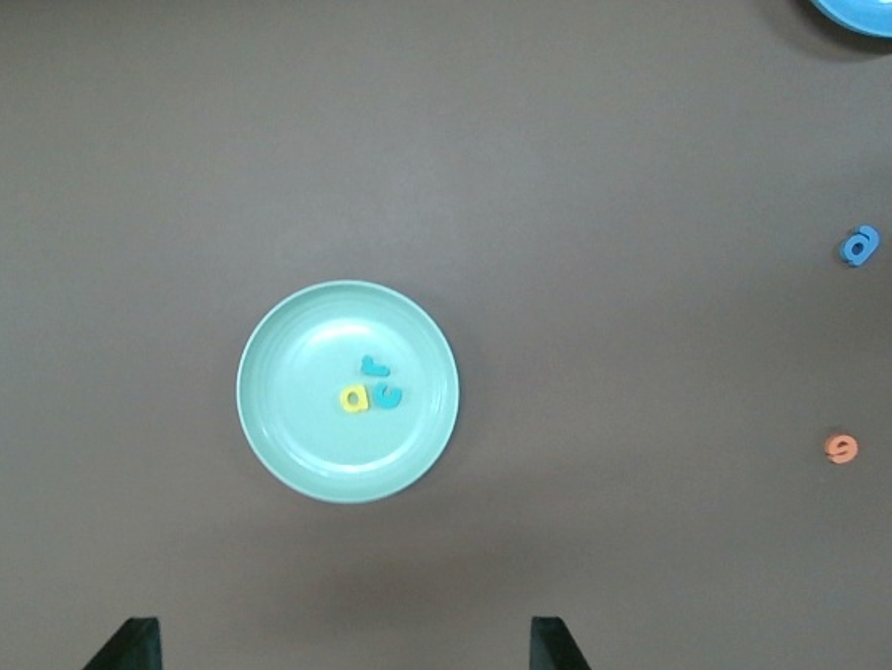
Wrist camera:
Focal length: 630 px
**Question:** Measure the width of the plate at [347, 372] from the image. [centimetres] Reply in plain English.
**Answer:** The real-world width of the plate at [347, 372] is close to 19.7 cm.

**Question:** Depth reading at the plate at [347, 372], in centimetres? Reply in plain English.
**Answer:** The distance from the camera to the plate at [347, 372] is 57.2 cm.

